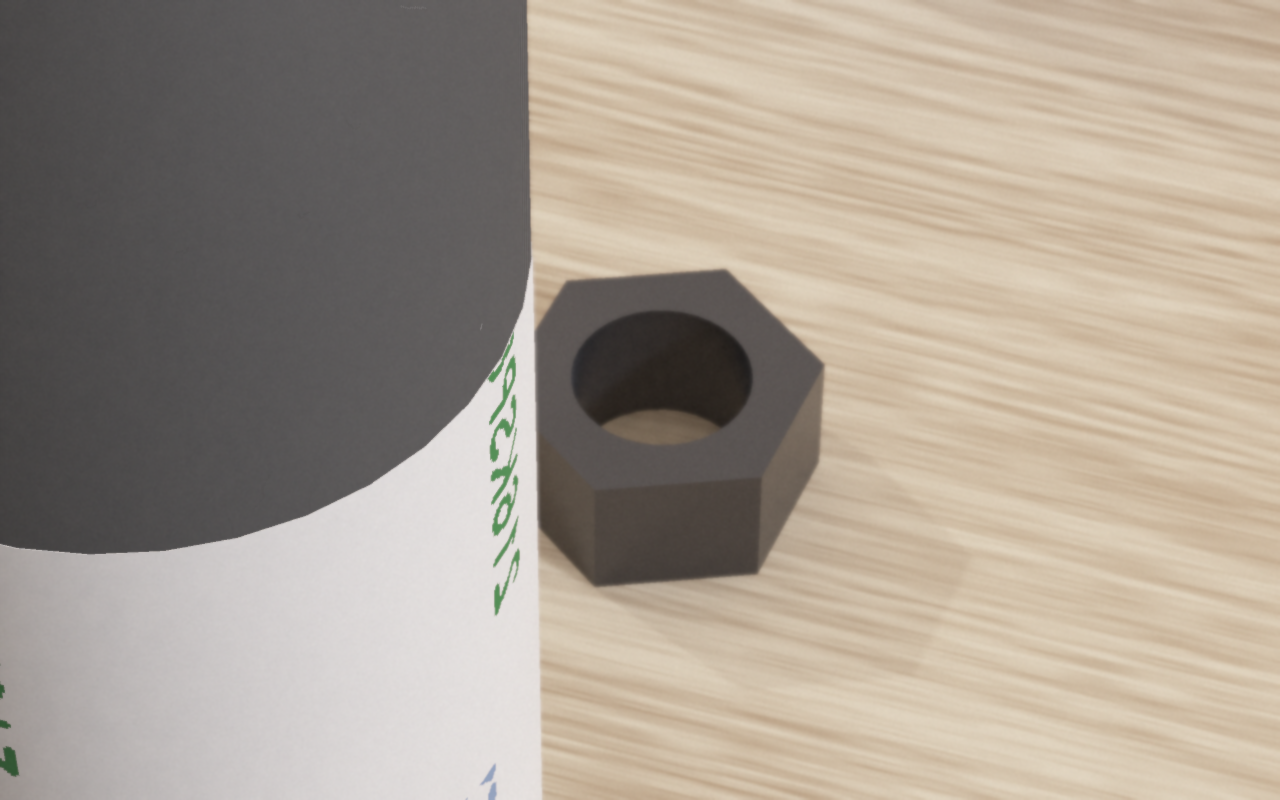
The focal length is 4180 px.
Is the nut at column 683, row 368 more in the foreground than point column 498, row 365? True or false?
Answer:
false
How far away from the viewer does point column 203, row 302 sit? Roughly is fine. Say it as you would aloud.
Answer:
three hundred fifty-two millimetres
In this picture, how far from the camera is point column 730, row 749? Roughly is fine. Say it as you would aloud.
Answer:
five hundred forty-seven millimetres
